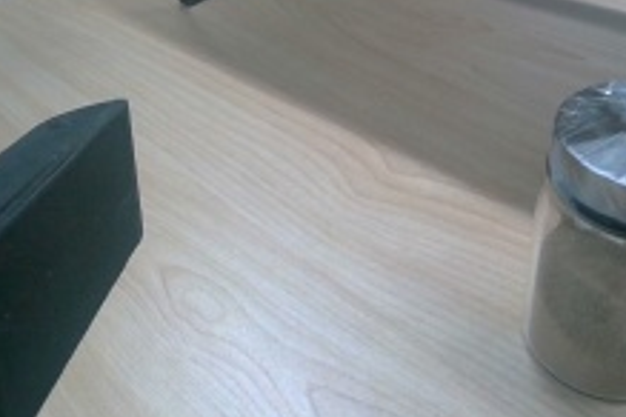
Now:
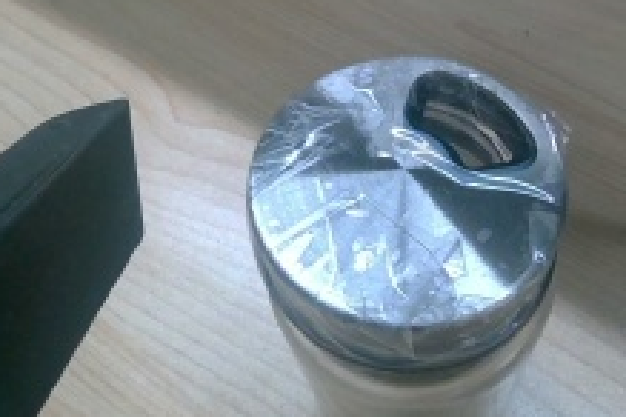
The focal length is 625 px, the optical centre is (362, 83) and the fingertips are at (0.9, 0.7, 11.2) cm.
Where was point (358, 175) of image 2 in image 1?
[616, 134]
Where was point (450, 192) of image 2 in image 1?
out of view
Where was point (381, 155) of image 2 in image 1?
out of view
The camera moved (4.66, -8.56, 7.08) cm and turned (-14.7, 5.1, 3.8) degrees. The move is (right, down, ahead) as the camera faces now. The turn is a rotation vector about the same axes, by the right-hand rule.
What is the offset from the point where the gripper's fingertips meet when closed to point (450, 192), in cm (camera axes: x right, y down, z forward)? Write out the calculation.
In image 1: out of view, so can't triangulate
Estimated depth: about 14.5 cm
Right of the camera = (x - centre x) * depth / focal length = (450 - 362) * 14.5 / 625 = 2.0 cm
Down from the camera = (y - centre y) * depth / focal length = (192 - 83) * 14.5 / 625 = 2.5 cm
Offset = (right, down, depth) - fingertips = (2.0, 2.5, 14.5) - (0.9, 0.7, 11.2) = (1.1, 1.8, 3.3) cm
Would the fingertips close on that exact spot? no
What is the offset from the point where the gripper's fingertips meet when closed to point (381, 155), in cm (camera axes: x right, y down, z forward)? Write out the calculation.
In image 1: out of view, so can't triangulate
Estimated depth: about 15.3 cm
Right of the camera = (x - centre x) * depth / focal length = (381 - 362) * 15.3 / 625 = 0.5 cm
Down from the camera = (y - centre y) * depth / focal length = (155 - 83) * 15.3 / 625 = 1.8 cm
Offset = (right, down, depth) - fingertips = (0.5, 1.8, 15.3) - (0.9, 0.7, 11.2) = (-0.4, 1.1, 4.1) cm
Would the fingertips close on that exact spot? no
